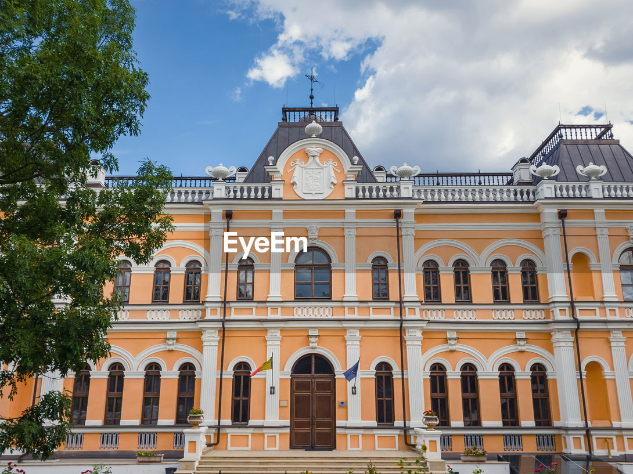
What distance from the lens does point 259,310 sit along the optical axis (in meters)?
19.2

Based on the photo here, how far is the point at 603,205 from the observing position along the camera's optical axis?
66.3ft

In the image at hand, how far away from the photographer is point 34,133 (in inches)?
343

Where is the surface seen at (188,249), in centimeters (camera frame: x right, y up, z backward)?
(-494, -47, -2020)

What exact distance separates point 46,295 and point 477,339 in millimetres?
15205

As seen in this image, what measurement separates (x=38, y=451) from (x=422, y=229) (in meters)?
15.2

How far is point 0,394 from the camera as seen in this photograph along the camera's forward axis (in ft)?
30.0

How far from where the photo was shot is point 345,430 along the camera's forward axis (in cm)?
1792

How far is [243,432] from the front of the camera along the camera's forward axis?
17.9 metres

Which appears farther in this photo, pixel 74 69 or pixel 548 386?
pixel 548 386

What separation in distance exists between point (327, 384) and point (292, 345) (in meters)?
1.88

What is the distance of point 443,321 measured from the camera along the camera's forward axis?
19.3 meters

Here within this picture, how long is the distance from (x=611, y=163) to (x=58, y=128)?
22255mm

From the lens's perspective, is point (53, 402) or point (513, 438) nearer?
point (53, 402)

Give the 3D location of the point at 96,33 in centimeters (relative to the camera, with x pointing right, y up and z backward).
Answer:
(-387, 356, -922)

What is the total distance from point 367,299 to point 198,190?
311 inches

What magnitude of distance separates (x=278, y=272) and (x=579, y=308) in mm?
11149

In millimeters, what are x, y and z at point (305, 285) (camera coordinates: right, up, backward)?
(-428, -1825, -19778)

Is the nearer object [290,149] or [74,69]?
[74,69]

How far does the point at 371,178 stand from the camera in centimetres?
2170

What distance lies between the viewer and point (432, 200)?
2065cm
